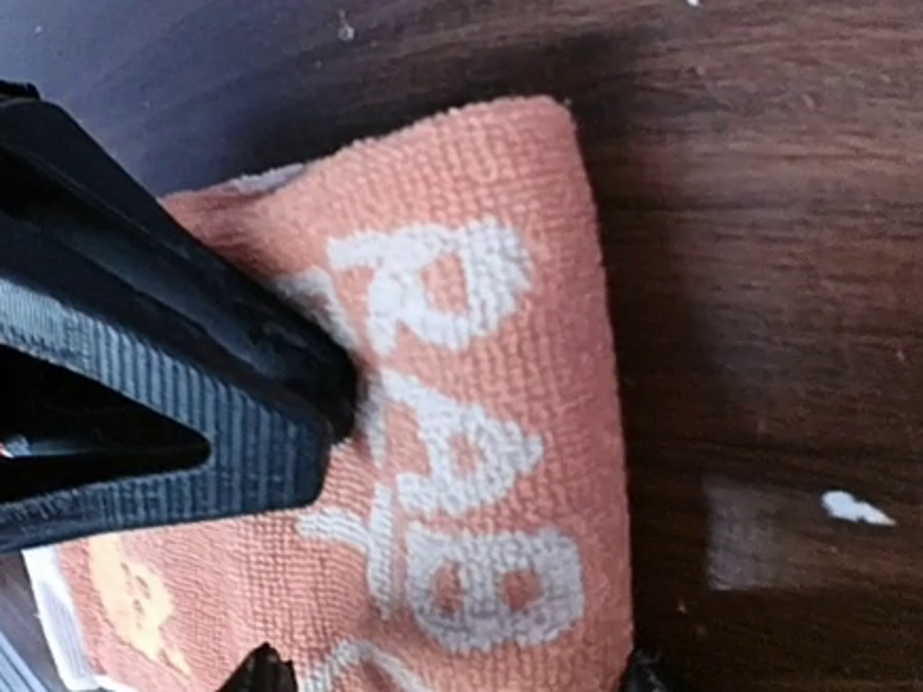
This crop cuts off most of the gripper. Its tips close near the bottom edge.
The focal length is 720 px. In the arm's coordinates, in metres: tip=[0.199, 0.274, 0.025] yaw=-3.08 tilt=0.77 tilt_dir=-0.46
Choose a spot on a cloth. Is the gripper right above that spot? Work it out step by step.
Cloth: pixel (445, 604)
Spot straight below the gripper: (451, 682)
Gap right in the image ≈ 0.002 m
Gap up in the image ≈ 0.016 m
Image right, in the arm's axes = (cos(yaw), sin(yaw)) = (cos(-3.08), sin(-3.08)) = (-0.998, -0.062)
Image up, in the arm's axes = (-sin(yaw), cos(yaw)) = (0.062, -0.998)
Move = gap right × image right + gap up × image up = 0.002 × (-0.998, -0.062) + 0.016 × (0.062, -0.998) = (-0.001, -0.016) m
New position = tip + move = (0.199, 0.274) + (-0.001, -0.016) = (0.198, 0.258) m
Length of the move = √((-0.001)² + (-0.016)²) = 0.016 m
Lined up (within 0.02 m)? 0.016 < 0.02, so yes
